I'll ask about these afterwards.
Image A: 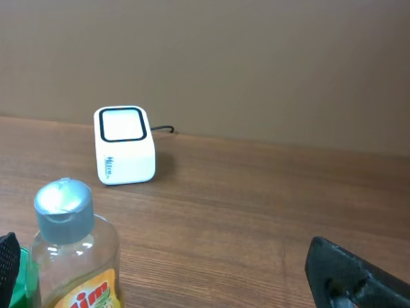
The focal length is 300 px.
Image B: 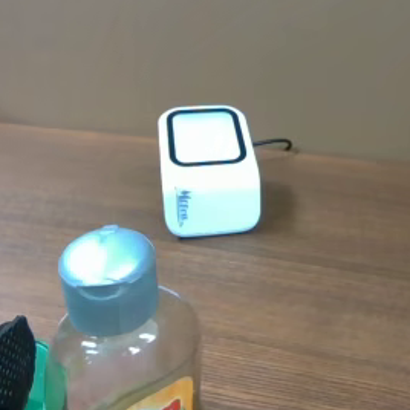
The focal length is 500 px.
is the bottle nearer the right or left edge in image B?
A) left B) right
A)
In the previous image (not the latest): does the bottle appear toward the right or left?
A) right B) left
B)
